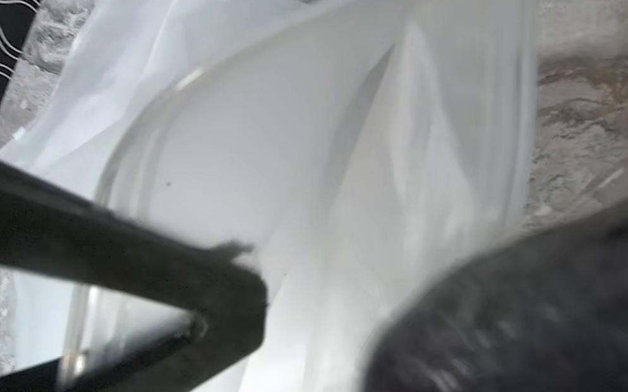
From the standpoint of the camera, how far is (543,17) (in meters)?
0.212

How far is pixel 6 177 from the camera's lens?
0.063 m

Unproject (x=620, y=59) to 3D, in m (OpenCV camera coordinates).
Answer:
(0.127, -0.051, 0.191)

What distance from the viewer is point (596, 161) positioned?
18.1 centimetres

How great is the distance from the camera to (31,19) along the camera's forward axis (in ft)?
1.682

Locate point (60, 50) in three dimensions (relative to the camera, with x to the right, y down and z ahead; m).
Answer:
(-0.239, -0.125, 0.408)

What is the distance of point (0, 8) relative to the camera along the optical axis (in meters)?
0.485

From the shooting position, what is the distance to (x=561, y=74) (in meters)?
0.199

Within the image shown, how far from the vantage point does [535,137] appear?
19.4 centimetres

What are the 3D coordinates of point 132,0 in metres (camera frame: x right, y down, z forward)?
(-0.152, -0.148, 0.370)

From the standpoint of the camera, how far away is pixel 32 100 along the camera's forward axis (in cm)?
40.9

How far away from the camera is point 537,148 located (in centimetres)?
19.3
